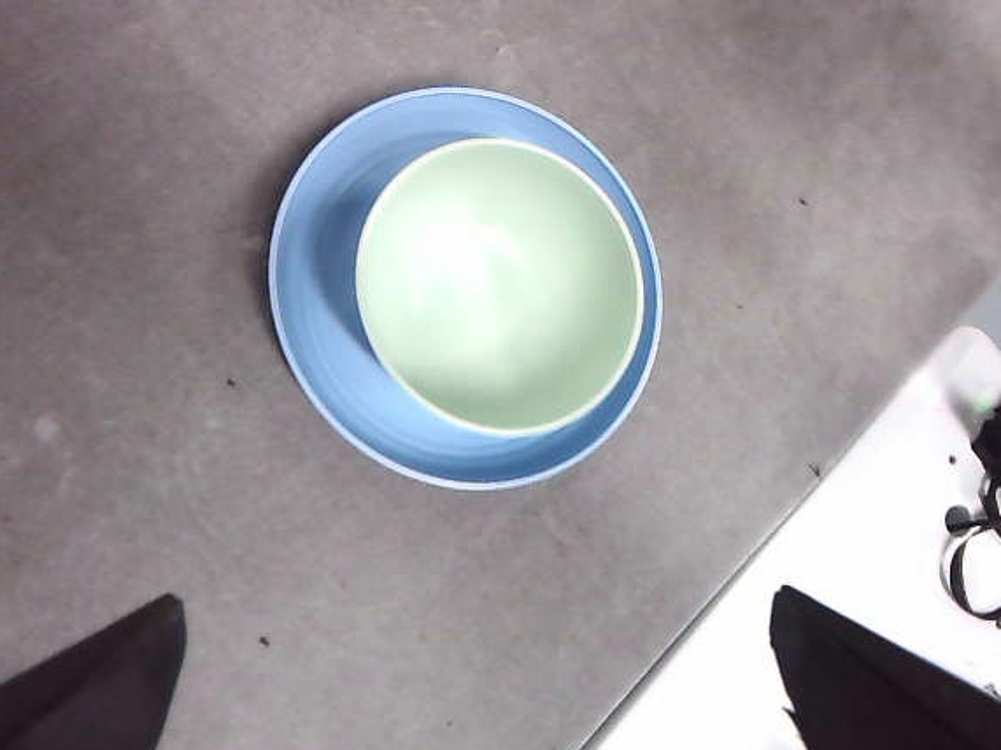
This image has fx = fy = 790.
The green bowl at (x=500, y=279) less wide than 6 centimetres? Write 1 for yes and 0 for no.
0

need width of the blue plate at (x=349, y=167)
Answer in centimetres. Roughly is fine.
20 centimetres

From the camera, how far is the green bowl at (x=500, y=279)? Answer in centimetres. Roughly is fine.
42 centimetres

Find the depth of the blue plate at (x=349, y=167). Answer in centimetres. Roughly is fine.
39 centimetres

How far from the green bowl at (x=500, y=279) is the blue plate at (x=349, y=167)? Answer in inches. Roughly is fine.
4 inches

